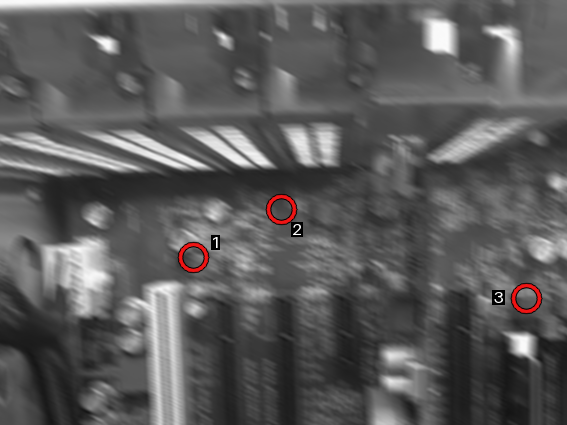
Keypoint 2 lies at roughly 8.8 inches from the camera.
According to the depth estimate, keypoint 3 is 8.3 inches from the camera.
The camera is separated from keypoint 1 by 8.9 inches.
